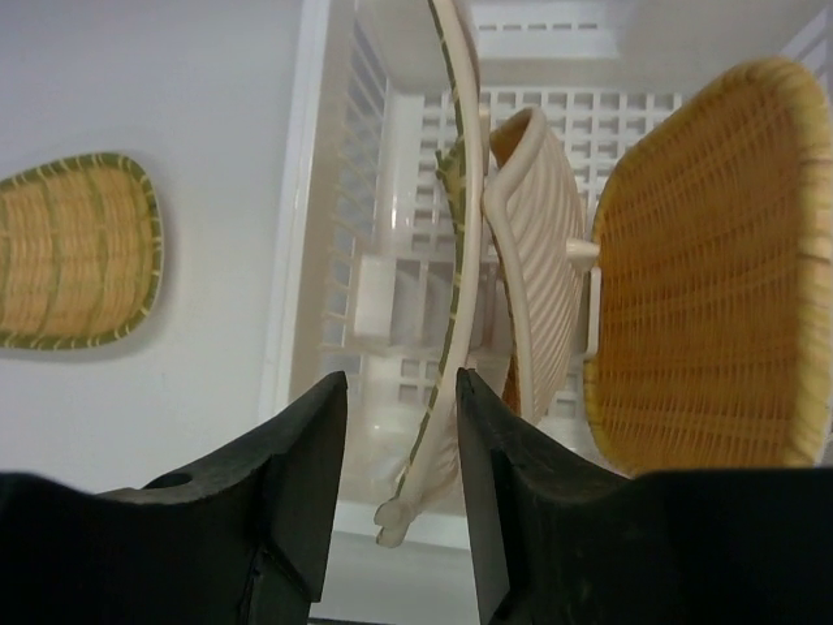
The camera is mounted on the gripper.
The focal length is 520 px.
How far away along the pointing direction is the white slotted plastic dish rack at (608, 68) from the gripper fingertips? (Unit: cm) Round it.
Something like 30 cm.
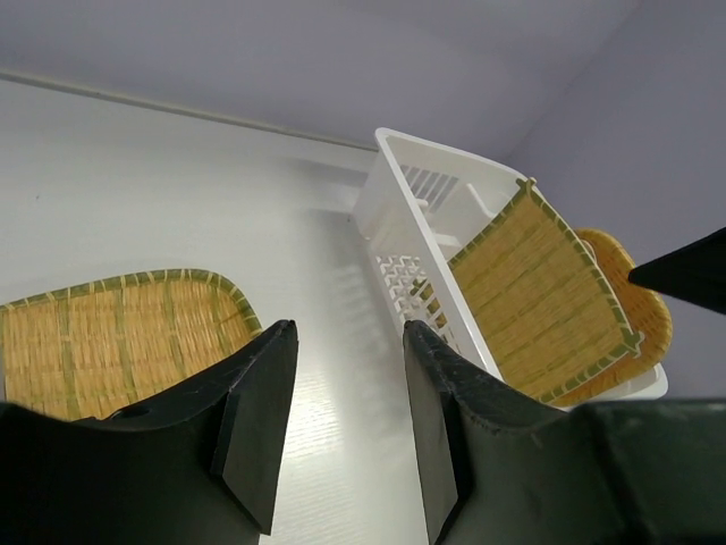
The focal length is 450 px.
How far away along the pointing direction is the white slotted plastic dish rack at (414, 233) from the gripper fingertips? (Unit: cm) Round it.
Something like 27 cm.
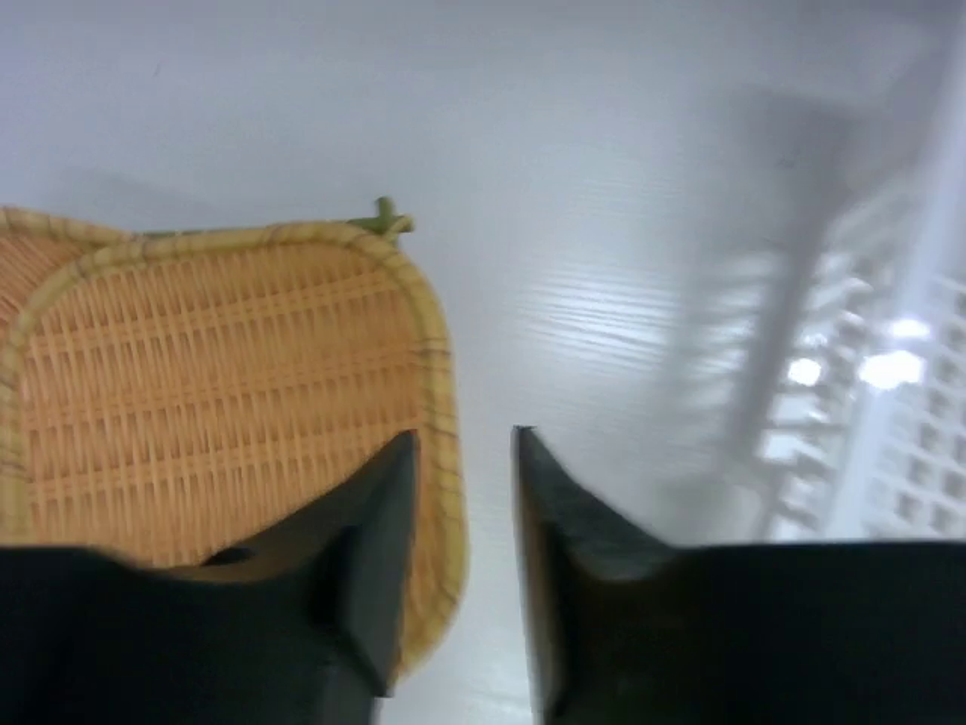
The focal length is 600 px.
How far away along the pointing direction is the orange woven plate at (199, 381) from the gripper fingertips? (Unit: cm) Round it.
Something like 7 cm.
